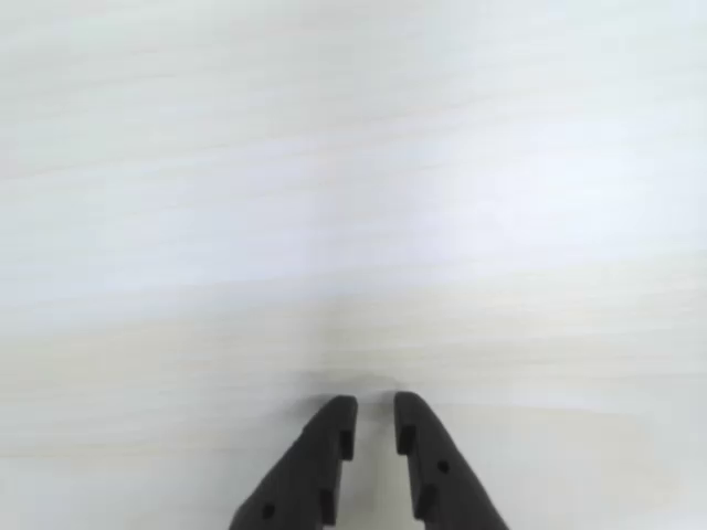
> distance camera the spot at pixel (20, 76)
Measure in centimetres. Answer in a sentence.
That's 14.1 centimeters.
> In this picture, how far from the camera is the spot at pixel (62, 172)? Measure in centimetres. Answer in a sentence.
That's 13.8 centimeters.
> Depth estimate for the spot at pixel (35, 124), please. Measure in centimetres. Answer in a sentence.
The spot at pixel (35, 124) sits about 14.0 centimeters away.
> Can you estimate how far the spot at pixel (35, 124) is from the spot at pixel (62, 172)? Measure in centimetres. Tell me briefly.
Around 2.2 centimeters.
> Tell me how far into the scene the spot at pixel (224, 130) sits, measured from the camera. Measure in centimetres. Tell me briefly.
Depth: 13.3 centimeters.
